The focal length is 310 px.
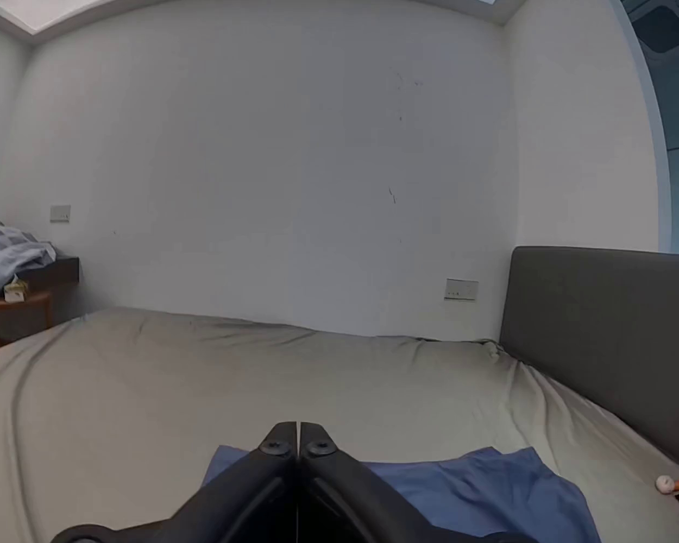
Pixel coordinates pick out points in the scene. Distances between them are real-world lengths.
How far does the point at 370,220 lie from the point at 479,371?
787mm

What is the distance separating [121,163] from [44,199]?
24.66 inches

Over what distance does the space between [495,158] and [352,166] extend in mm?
752

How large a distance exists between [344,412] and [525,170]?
1.438 metres

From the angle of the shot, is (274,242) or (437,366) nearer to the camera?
(437,366)

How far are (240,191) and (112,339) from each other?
84.0 cm

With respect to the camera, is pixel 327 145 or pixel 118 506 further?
pixel 327 145

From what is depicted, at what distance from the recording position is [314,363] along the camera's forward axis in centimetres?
99.7

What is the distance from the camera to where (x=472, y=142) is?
1.395 metres

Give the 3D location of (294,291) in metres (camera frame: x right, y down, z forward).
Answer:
(-0.202, 0.090, 1.387)

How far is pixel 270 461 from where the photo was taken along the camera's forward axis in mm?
77

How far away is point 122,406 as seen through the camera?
530 millimetres

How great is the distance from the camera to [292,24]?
50.44 inches

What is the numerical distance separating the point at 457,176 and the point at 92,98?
2.044m

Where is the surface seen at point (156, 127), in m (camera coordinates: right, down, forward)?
(-0.899, -0.746, 1.270)

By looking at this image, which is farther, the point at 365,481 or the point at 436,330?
the point at 436,330

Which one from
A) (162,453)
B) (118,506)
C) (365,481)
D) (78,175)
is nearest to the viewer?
(365,481)

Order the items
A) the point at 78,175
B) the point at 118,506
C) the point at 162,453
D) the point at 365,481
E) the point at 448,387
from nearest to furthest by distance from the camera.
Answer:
the point at 365,481 < the point at 118,506 < the point at 162,453 < the point at 448,387 < the point at 78,175

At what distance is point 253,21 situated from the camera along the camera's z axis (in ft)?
4.142

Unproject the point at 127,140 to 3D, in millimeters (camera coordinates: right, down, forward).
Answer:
(-1070, -703, 1260)

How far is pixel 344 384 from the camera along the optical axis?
85.8 cm

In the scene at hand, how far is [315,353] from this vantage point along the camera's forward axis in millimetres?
1097

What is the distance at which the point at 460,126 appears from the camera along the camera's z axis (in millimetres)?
1386
